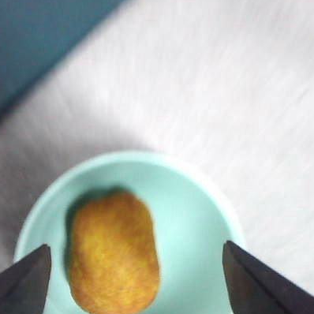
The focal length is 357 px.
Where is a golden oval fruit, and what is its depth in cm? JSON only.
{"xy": [114, 252], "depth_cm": 19.5}
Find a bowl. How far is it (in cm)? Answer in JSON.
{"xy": [195, 181], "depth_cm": 20.9}
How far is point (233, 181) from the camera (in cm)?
26.4
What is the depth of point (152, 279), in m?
0.204
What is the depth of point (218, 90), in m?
0.276
